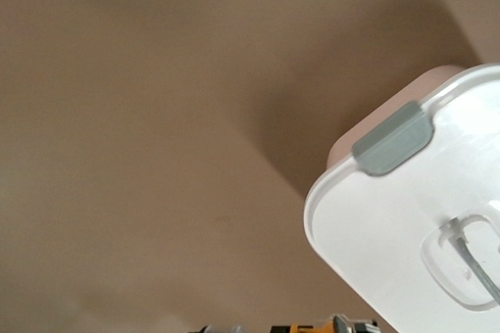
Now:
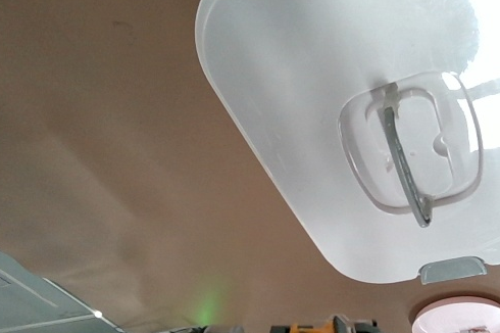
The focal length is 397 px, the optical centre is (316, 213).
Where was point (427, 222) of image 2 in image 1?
out of view
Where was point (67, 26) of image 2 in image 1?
[183, 230]
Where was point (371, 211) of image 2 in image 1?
[463, 314]
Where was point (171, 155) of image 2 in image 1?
[270, 305]
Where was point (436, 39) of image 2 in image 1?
[477, 183]
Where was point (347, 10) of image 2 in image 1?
[410, 184]
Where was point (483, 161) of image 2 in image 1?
out of view
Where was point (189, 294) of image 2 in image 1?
out of view
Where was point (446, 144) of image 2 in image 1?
out of view
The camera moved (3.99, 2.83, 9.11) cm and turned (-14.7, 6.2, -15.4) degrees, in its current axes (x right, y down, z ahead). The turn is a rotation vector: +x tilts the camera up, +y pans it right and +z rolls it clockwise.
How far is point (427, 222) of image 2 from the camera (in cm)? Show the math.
In image 1: out of view, so can't triangulate
Depth by eye ≈ 31.5 cm
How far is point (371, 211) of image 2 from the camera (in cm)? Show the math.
In image 1: (463, 314)
Lens distortion: small
With the camera's turn undone = (463, 314) rotated by (14.7, -6.2, 15.4) degrees = (395, 237)
Shift in y = 237 − 211 = 26 px
Pixels from centre = 237 − 213 = 24 px
Depth = (focal length × move down − pixels from centre × move ahead) / shift = (397 × 2.83 − 24 × 9.11) / 26 = (1123.51 − 218.64) / 26 = 904.87 / 26 = 34.8 cm
